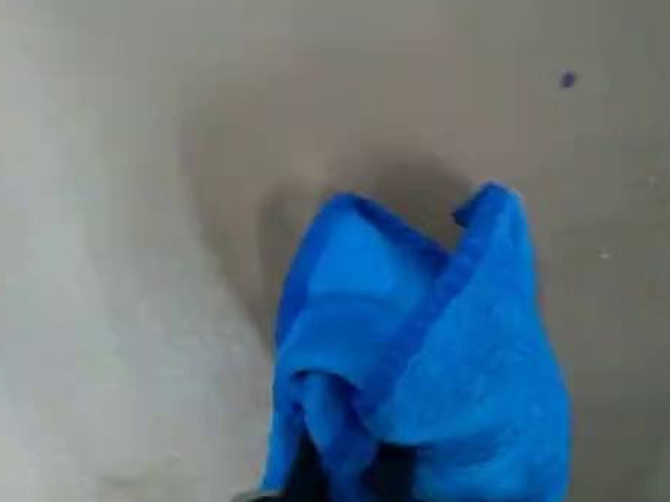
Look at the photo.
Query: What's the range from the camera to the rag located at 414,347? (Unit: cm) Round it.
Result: 12 centimetres
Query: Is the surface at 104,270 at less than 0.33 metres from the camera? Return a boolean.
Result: true
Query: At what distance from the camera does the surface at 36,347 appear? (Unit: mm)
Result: 167 millimetres
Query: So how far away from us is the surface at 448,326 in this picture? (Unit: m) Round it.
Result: 0.12 metres
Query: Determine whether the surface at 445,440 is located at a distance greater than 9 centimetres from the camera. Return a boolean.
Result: true
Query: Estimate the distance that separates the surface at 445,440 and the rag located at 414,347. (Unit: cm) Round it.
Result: 2 centimetres
